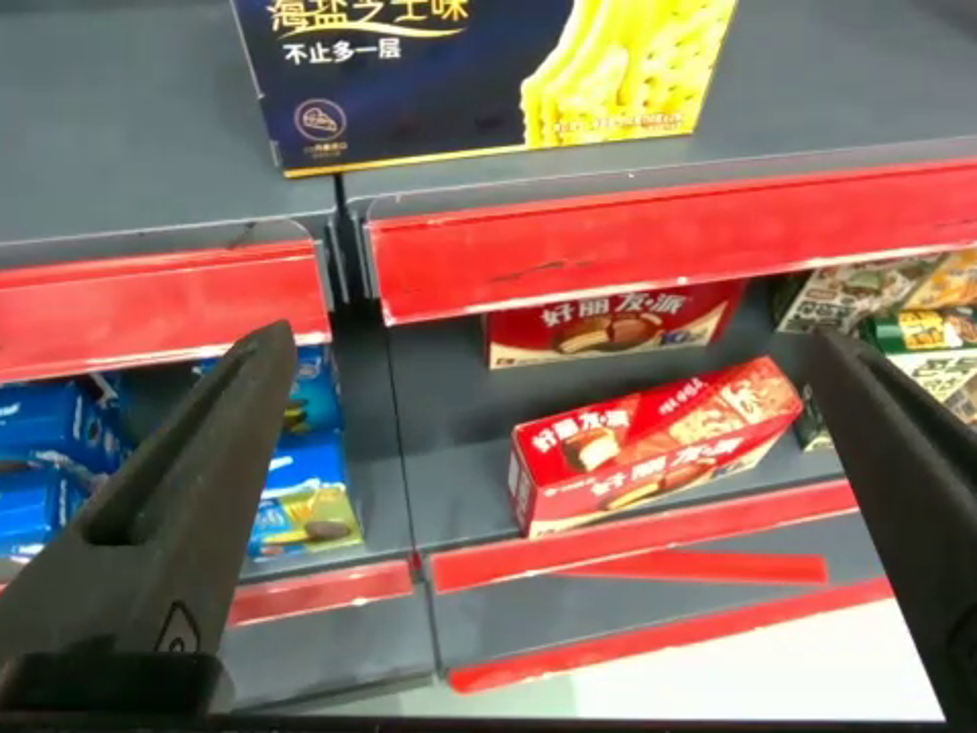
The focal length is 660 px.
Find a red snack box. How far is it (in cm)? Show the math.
Location: (629, 448)
Edges: (510, 486), (800, 405)
Apparent size = √((800 − 510)² + (486 − 405)²) = 301 px
Physical size ≈ 24.8 cm
Depth = focal length × physical size / apparent size = 660 × 24.8 / 301 = 54.4 cm
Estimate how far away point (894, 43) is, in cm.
29.7
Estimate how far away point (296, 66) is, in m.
0.207
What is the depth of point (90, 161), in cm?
26.5
